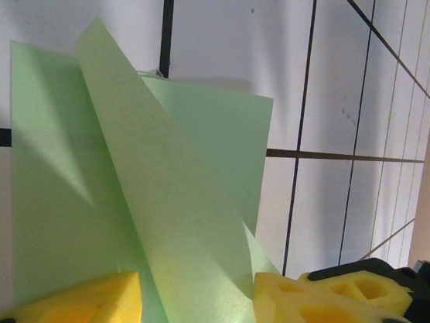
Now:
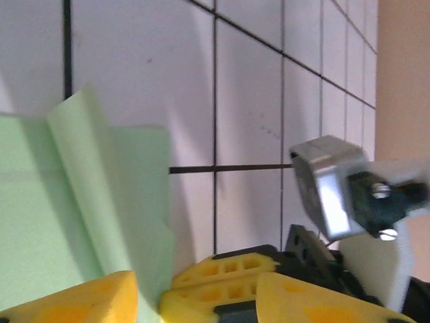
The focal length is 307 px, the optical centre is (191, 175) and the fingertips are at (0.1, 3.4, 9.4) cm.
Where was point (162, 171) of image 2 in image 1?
[260, 150]
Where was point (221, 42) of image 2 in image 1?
[320, 2]
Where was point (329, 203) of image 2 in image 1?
out of view
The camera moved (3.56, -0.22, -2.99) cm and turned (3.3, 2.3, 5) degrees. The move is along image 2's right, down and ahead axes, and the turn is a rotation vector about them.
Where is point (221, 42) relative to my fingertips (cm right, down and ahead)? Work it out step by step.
Same point in image 1: (320, 2)
Lens distortion: small
Without the rotation = (320, 2) rotated by (-3.3, -2.3, -5) degrees = (288, 17)
Parallax in x = 288 - 221 = 67 px
Pixels from centre = 288 - 191 = 97 px
Depth = (focal length * move right - pixels from centre * move ahead) / parallax = (307 * 3.56 - 97 * (-2.99)) / 67 = (1092.92 - (-290.03)) / 67 = 1382.95 / 67 = 20.6 cm
Right of the camera = (x - centre x) * depth / focal length = (221 - 191) * 20.6 / 307 = 2.0 cm
Down from the camera = (y - centre y) * depth / focal length = (42 - 175) * 20.6 / 307 = -8.9 cm
Offset = (right, down, depth) - fingertips = (2.0, -8.9, 20.6) - (0.1, 3.4, 9.4) = (1.9, -12.3, 11.2) cm
Between the fingers? no
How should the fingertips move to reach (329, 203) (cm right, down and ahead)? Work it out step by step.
Same point in image 1: out of view, so can't triangulate
Depth ≈ 13.2 cm
Right of the camera = (x - centre x) * depth / focal length = (329 - 191) * 13.2 / 307 = 5.9 cm
Down from the camera = (y - centre y) * depth / focal length = (203 - 175) * 13.2 / 307 = 1.2 cm
Offset = (right, down, depth) - fingertips = (5.9, 1.2, 13.2) - (0.1, 3.4, 9.4) = (5.8, -2.2, 3.8) cm
Between the fingers? no
